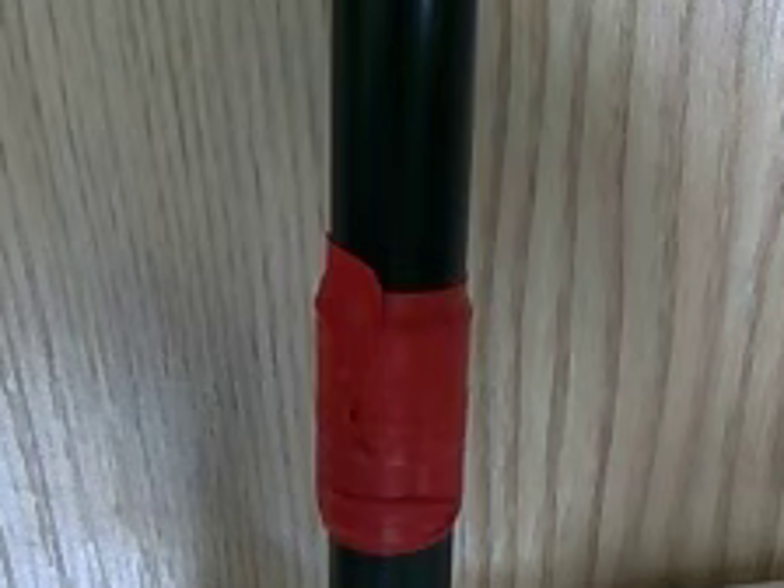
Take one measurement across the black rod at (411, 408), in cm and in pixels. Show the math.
True size ≈ 1.3 cm
Opposite edges: (317, 406), (468, 410)
Size in pixels = √((468 - 317)² + (410 - 406)²) = 151 px
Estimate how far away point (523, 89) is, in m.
0.133
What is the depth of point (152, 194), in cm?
13.1
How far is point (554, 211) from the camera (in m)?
0.141
